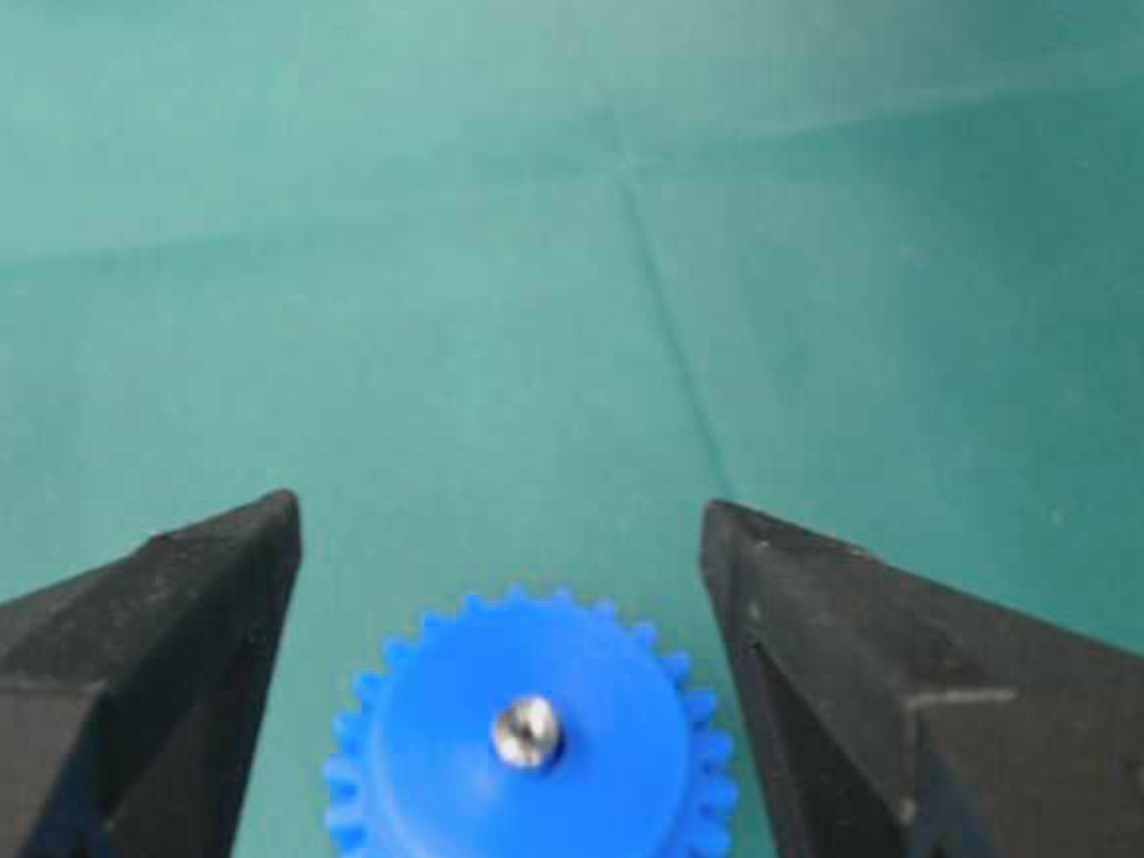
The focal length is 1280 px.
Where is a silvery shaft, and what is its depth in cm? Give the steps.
Position in the image: (524, 732)
Edges: (526, 696), (526, 768)
Span in pixels = 768 - 696 = 72 px
Actual span ≈ 1.4 cm
Distance from the camera = focal length × actual span / span in pixels = 1280 × 1.4 / 72 = 24.9 cm
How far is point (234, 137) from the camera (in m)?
0.382
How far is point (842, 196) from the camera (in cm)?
36.6
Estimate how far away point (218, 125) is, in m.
0.385
